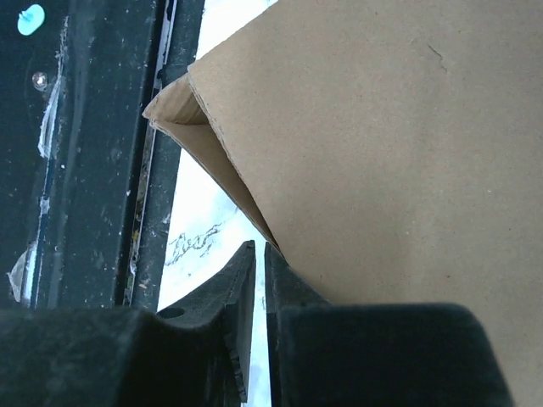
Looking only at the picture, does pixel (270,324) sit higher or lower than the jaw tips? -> lower
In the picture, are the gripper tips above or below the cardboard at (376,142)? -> below
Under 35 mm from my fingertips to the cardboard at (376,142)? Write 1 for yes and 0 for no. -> 0
